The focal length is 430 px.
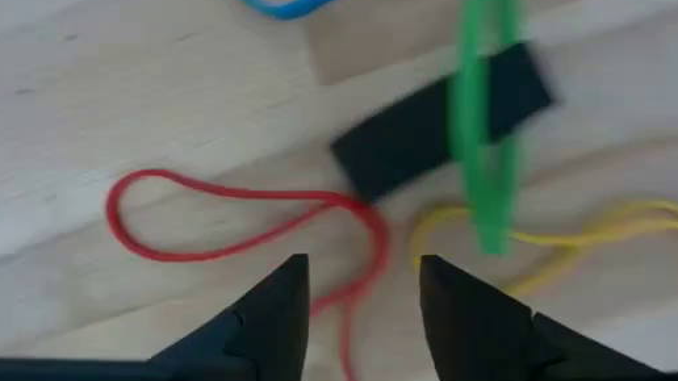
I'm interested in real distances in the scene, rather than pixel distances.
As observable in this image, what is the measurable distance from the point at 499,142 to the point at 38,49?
0.460 feet

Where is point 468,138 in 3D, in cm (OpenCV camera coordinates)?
(3.0, -1.2, 10.3)

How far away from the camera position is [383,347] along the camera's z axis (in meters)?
0.134

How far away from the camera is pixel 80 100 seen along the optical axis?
124 mm

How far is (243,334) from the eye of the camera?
6.4 centimetres

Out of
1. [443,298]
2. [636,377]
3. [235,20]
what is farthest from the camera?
[235,20]

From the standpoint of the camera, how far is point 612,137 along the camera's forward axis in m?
0.130

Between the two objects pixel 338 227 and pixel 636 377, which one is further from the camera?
pixel 338 227

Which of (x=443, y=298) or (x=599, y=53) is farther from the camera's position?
(x=599, y=53)

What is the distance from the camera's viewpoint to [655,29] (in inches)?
5.00

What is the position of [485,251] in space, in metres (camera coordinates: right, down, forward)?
(0.042, 0.018, 0.124)

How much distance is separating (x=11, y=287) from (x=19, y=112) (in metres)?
0.056

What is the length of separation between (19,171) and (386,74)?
11.7cm

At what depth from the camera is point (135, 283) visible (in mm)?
130

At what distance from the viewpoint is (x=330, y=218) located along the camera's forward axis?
0.426 ft

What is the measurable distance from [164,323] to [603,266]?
5.42 inches

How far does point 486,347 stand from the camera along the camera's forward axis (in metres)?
0.071
